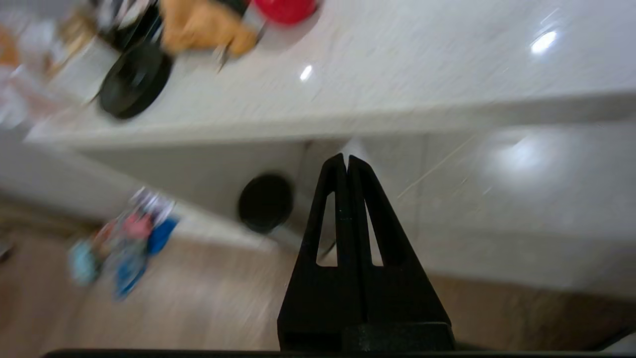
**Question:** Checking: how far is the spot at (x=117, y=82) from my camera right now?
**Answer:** Approximately 0.473 m.

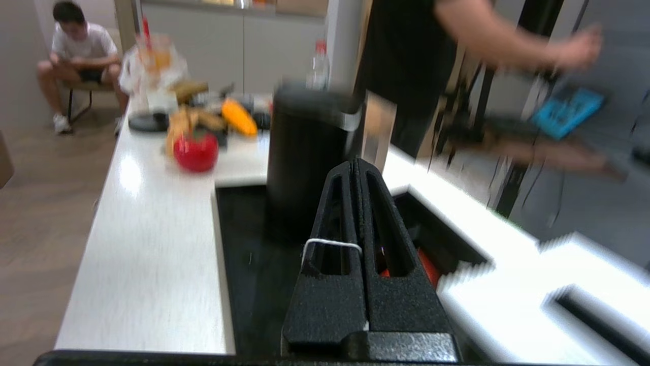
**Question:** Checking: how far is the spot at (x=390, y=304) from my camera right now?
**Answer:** Approximately 0.071 m.

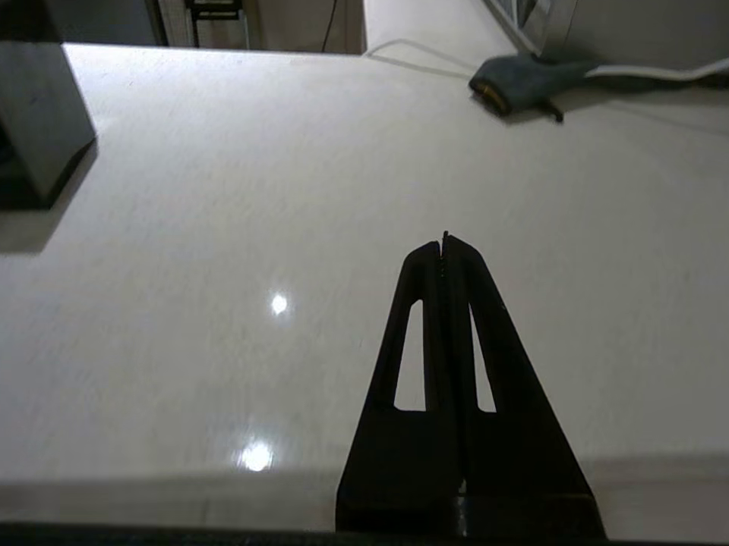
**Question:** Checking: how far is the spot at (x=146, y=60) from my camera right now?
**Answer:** Approximately 0.642 m.

